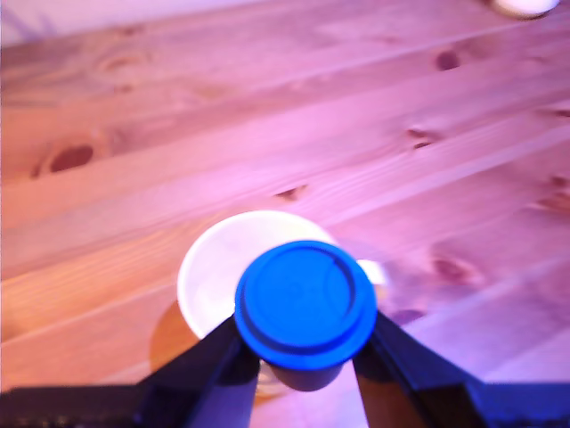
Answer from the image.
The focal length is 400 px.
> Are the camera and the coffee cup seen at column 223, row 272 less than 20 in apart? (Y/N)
Y
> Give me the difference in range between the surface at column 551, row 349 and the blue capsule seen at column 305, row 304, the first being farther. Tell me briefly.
Estimated 6.8 in.
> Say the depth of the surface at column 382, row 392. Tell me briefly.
Looks like 3.5 in.
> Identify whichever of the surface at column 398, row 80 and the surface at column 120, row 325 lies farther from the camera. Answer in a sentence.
It would be the surface at column 398, row 80.
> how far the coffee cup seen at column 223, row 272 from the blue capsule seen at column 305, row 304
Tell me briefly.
Around 6.2 in.
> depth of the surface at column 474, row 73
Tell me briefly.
Approximately 17.7 in.
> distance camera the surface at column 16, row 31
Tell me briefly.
Around 17.7 in.
